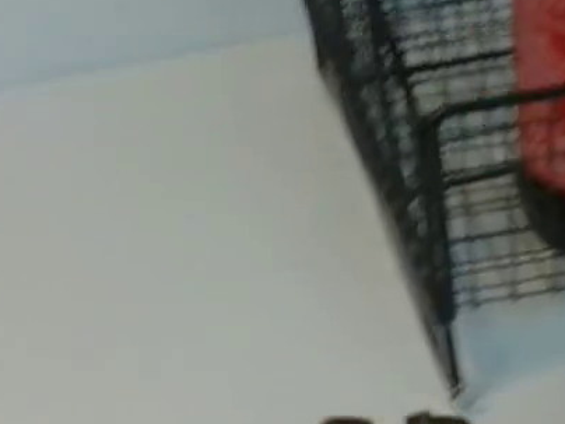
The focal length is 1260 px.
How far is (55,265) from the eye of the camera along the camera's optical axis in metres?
0.546

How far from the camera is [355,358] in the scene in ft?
1.540

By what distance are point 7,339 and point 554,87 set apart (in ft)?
0.828

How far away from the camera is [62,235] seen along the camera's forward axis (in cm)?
56.3

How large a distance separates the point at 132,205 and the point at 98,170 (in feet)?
0.127

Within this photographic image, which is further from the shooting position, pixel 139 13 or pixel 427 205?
pixel 139 13

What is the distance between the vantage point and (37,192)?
1.958ft

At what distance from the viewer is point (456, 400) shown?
0.438 metres

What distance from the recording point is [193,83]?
665mm

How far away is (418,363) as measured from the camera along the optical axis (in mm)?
462

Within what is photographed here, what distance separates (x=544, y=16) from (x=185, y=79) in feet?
1.080

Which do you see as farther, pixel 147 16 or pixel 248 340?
pixel 147 16

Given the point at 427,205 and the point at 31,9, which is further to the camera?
the point at 31,9

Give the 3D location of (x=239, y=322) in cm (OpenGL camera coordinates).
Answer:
(-1.7, -4.3, -49.7)

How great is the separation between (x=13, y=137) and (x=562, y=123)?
337 mm

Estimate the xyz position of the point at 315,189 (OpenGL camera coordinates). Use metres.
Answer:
(0.015, 0.010, -0.569)

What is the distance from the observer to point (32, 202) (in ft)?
1.937

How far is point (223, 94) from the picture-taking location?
0.650 m

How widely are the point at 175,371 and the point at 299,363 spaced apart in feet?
0.155

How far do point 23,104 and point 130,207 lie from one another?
12.7cm

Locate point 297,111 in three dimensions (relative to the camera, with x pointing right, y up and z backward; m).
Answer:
(0.007, 0.050, -0.628)
